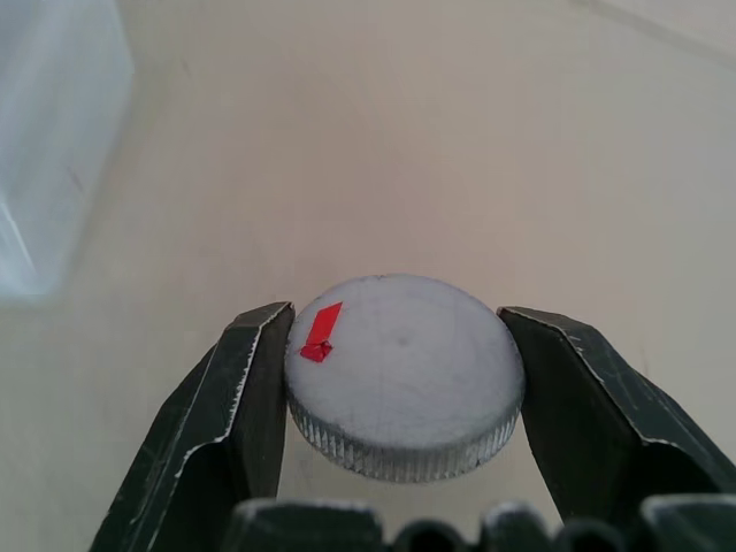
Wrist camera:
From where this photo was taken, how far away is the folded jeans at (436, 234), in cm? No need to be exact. not visible
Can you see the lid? yep
